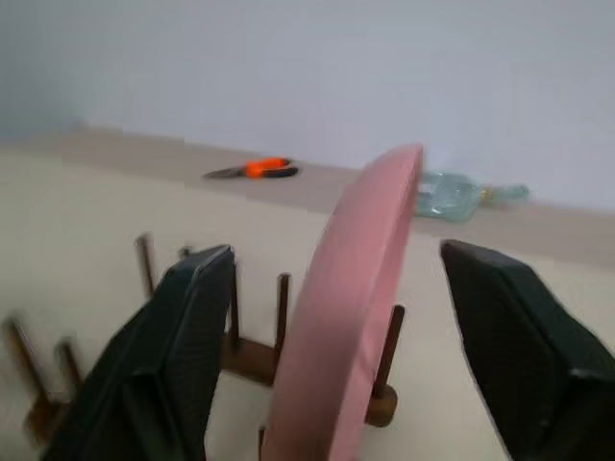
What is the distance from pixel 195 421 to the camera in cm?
7.0

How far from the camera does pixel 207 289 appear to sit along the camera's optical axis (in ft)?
0.258

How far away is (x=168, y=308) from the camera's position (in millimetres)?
68

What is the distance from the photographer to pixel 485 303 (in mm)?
77

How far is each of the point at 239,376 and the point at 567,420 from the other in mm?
239

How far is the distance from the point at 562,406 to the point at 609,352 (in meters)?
0.012

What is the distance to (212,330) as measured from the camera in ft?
0.265

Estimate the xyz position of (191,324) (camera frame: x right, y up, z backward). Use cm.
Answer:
(-2.0, -1.7, -6.9)

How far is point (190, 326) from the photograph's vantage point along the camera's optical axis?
0.225 ft

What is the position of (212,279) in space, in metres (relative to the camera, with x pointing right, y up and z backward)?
(-0.020, -0.011, -0.083)

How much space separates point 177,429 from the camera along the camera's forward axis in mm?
65

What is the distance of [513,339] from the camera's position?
0.224 ft

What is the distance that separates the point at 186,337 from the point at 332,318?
38mm

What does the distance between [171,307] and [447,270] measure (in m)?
0.070

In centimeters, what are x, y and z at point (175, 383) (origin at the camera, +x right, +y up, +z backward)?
(-2.1, -2.5, -6.2)

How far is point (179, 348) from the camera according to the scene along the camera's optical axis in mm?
64

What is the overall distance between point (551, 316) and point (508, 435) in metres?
0.025
